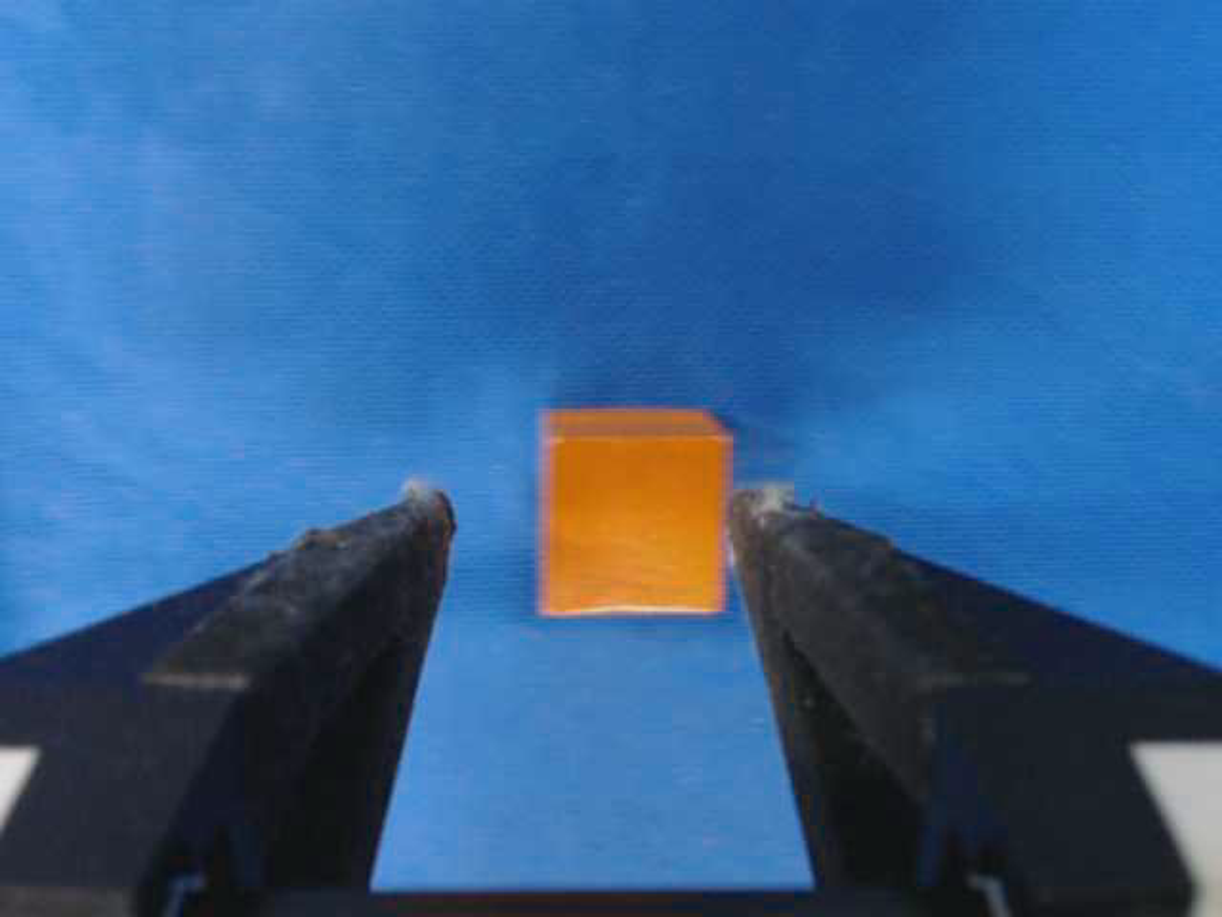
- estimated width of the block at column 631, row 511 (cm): 2.6
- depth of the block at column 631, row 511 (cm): 17.2
